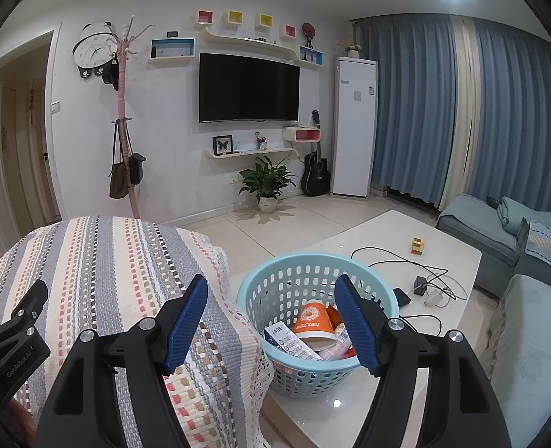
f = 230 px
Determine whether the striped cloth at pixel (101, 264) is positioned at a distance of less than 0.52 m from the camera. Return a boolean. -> true
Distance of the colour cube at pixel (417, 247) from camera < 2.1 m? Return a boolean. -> true
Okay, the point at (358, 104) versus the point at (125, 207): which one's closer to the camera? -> point at (125, 207)
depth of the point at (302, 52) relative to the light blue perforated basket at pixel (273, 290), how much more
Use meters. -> 1.444
